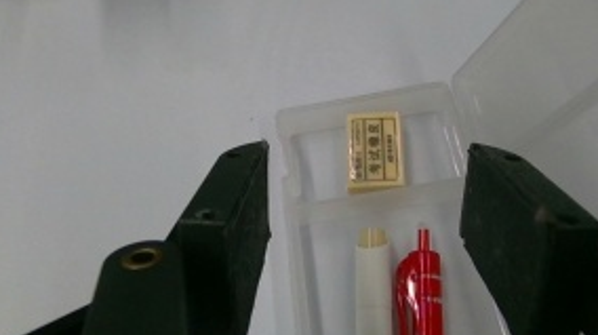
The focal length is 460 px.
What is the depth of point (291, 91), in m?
0.215
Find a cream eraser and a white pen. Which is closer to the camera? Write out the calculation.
Cream eraser: pixel (373, 150), depth ≈ 18.0 cm
White pen: pixel (371, 310), depth ≈ 15.7 cm
Depths: 15.7 < 18.0
Answer: white pen
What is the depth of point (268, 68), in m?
0.222
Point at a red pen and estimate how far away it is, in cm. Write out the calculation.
Position in the image: (420, 310)
Opposite edges: (397, 312), (443, 311)
Apparent size = √((443 - 397)² + (312 - 311)²) = 46 px
Physical size ≈ 1.5 cm
Distance = focal length · physical size / apparent size = 460 · 1.5 / 46 = 15.0 cm
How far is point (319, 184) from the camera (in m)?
0.192
